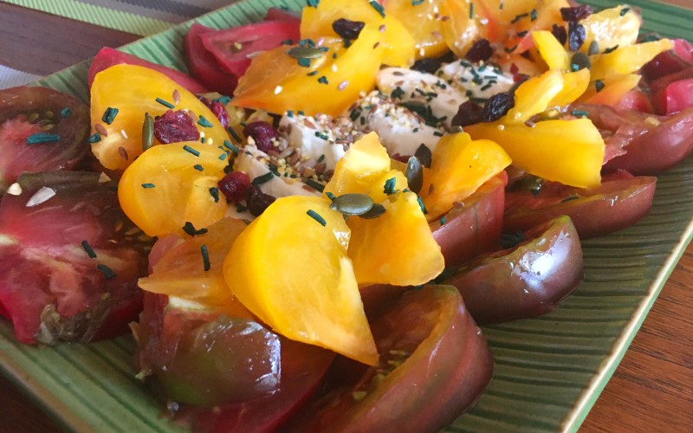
Question: The heirloom tomato slice located at (x=132, y=109) is how far from the camera? Report lengths in m. Leave out the unit.
Answer: 0.310

Question: Is the green pumpkin seed located at (x=352, y=203) more distant from the camera than 0.12 m? (yes/no)
Answer: yes

Question: farther from camera: the glossy tomato flesh located at (x=523, y=274) or pixel (x=196, y=60)?
Answer: pixel (x=196, y=60)

Question: How far does the dark purple tomato slice located at (x=581, y=204) lie from the point of view of this shot? Report lengths in m. Leave out the unit.
Answer: 0.312

Question: Does the camera see pixel (x=201, y=73) at a greater distance than pixel (x=260, y=368)? (yes/no)
Answer: yes

Question: From this vantage point, how far off is the yellow tomato wedge located at (x=301, y=277)? Report lengths in m. Leave out the unit.
Answer: 0.253

Question: depth of pixel (x=534, y=296)
Report lengths in m. Leave out the unit.
Answer: 0.285

Question: If you stretched a string from the green pumpkin seed located at (x=352, y=203) straight to the yellow tomato wedge located at (x=301, y=277), how long would it be? Report lengths in m. Leave out the unit.
Answer: 0.033

